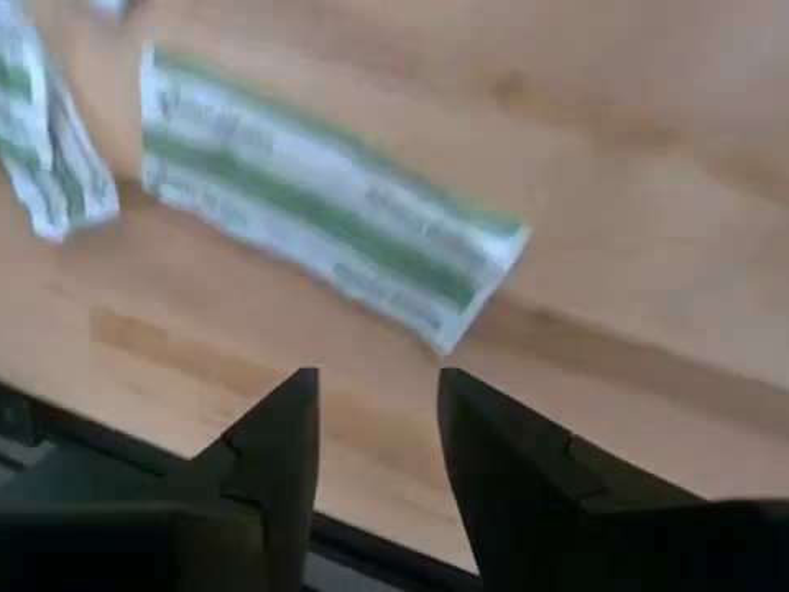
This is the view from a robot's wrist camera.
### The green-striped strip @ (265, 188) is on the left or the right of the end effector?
Left.

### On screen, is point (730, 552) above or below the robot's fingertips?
Below.

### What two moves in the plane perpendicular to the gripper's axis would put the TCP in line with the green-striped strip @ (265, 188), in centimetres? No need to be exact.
Left by 3 cm, up by 4 cm.

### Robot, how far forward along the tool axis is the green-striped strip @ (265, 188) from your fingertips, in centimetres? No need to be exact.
3 cm.

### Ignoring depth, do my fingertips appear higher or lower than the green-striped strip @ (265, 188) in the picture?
Lower.

